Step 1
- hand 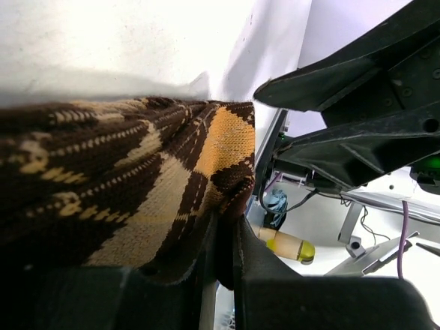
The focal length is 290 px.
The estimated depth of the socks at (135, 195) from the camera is 3.1 inches.
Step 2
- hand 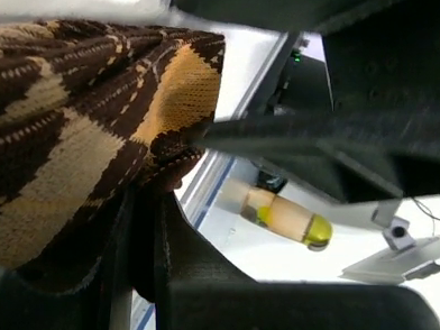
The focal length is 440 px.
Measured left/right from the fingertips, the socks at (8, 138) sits 0.7 inches to the left.
